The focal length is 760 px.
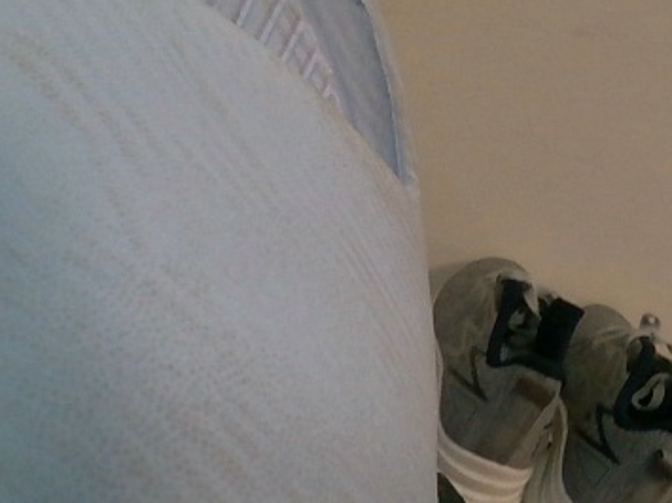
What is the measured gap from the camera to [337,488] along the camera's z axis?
0.066m

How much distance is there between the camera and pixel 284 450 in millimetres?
64

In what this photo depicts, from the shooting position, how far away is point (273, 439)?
0.208 feet

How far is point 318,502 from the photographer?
64mm

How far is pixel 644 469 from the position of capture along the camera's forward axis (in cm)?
35.6

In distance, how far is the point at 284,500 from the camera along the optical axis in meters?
0.062
